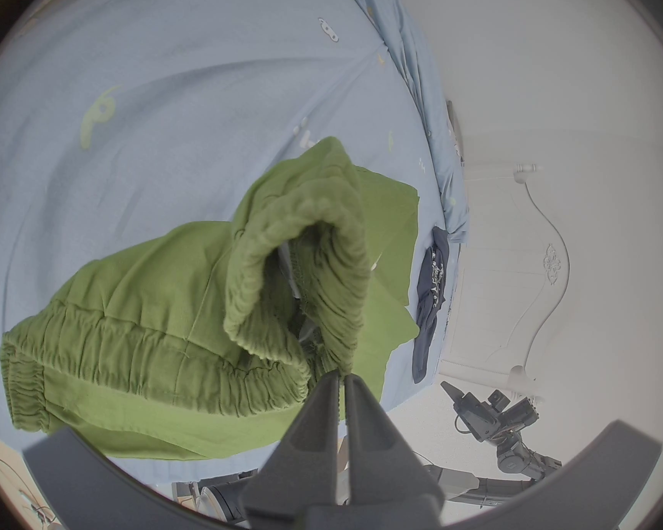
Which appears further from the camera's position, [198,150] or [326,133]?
[326,133]

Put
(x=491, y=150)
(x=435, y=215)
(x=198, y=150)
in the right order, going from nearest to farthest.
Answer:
(x=198, y=150)
(x=435, y=215)
(x=491, y=150)

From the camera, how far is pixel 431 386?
2.654 feet

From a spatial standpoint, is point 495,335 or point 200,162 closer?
point 200,162

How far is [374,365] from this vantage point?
33.8 cm

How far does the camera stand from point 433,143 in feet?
1.79

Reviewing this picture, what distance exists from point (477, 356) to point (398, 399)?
0.65 metres

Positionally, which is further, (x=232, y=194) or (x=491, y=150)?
(x=491, y=150)

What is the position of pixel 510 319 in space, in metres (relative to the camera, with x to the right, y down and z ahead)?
(0.911, 0.272, 0.770)

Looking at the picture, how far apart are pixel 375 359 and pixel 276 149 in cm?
35.7

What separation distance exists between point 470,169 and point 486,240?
613 mm

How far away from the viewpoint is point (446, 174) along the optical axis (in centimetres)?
60.1

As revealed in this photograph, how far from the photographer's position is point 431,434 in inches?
29.47

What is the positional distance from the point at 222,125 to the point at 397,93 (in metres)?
0.47

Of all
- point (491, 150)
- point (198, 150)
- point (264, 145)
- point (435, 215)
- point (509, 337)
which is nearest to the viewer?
point (198, 150)

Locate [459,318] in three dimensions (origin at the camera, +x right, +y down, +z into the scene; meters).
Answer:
(0.702, 0.289, 0.945)

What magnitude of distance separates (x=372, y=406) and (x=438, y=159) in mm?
742

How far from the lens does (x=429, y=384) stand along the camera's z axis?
77.3 cm

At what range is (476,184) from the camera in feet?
3.72

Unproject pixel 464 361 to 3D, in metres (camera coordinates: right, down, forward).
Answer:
(0.695, 0.499, 0.845)

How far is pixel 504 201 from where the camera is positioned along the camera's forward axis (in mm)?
973

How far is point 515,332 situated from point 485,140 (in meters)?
1.55

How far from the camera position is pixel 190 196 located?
12.6 cm
